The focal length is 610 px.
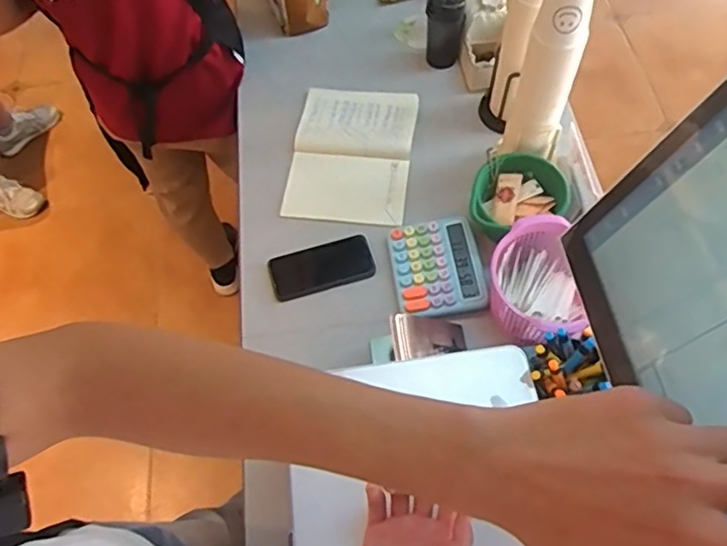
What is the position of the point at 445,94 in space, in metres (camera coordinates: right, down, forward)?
(0.152, -0.331, 1.127)

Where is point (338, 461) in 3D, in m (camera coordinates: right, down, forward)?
(-0.014, 0.103, 0.332)

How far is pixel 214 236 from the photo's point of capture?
1638mm

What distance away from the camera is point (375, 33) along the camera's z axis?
3.954 ft

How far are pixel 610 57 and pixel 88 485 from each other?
2.31m

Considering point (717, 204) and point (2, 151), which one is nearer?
point (717, 204)

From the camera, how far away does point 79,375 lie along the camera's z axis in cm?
34.8

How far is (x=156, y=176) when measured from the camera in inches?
56.85

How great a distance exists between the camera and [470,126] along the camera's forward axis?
1.09 meters

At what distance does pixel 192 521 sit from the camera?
108.5 centimetres

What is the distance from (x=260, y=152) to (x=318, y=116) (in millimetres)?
125

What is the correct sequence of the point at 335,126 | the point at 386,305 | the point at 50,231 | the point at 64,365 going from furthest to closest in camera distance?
the point at 50,231 → the point at 335,126 → the point at 386,305 → the point at 64,365

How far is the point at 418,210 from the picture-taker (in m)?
1.03

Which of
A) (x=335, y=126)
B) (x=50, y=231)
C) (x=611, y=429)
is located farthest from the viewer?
(x=50, y=231)

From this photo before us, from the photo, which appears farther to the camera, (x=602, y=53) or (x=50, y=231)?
(x=602, y=53)

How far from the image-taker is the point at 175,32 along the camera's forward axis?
39.77 inches

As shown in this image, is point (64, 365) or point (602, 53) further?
point (602, 53)

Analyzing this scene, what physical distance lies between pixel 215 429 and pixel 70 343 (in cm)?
10.7

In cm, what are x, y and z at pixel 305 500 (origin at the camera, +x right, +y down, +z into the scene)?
(-6.2, 24.5, 65.5)

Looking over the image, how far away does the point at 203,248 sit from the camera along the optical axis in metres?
1.68

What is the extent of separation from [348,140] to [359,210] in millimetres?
148

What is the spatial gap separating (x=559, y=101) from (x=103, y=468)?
1.41m

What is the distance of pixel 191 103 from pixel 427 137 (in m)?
0.45
